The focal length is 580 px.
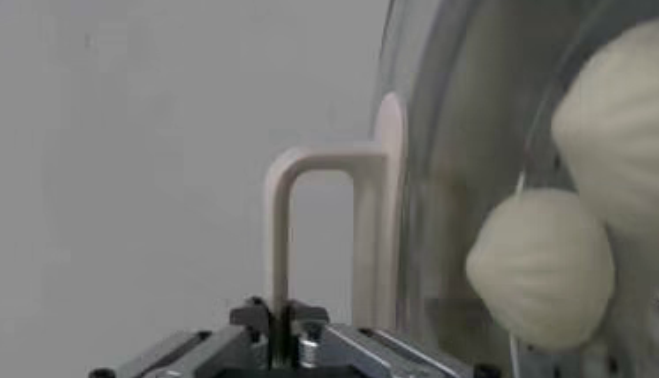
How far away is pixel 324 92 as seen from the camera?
51.3cm

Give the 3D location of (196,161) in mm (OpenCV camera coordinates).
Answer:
(-118, -24, 504)

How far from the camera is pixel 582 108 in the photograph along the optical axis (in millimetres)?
247

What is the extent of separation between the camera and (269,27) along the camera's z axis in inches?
19.68

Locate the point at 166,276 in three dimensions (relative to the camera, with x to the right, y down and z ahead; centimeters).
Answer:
(-14.8, 7.9, 51.2)

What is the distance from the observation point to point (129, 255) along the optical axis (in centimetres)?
50.5

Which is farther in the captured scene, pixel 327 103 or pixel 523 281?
pixel 327 103

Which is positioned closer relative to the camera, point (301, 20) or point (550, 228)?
point (550, 228)

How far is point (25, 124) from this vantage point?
1.575 feet

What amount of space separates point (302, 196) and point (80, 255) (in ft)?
0.682

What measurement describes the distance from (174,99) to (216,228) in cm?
12.0

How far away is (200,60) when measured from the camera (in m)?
0.495

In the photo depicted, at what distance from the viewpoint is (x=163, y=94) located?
0.493 m

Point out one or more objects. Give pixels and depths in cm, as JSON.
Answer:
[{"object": "handle", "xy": [311, 228], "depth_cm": 52.6}]

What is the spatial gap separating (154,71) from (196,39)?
0.152ft

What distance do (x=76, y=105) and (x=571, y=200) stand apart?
395 mm

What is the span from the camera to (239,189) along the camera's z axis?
513 millimetres
